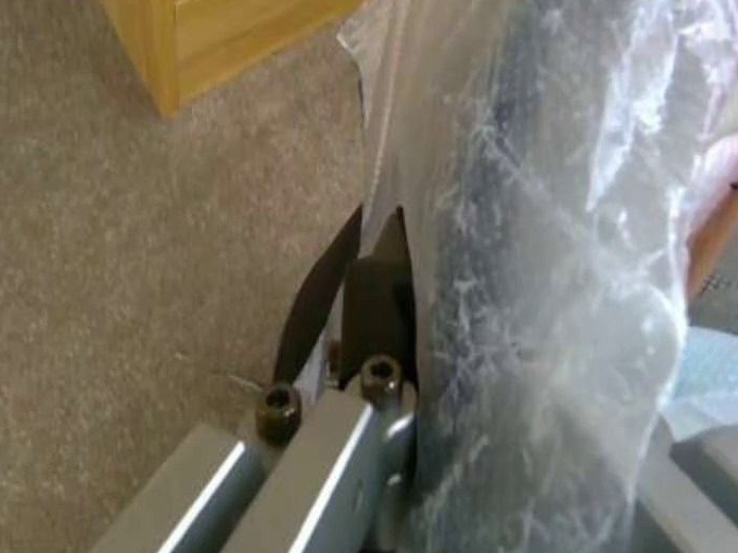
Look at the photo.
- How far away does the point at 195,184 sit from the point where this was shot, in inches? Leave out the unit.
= 16.8
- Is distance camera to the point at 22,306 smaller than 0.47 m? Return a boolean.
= true
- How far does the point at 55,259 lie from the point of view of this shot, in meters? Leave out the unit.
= 0.379
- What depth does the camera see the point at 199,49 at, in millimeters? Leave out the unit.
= 416
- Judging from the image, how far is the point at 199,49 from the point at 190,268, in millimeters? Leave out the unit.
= 135
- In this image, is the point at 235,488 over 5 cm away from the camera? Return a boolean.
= true
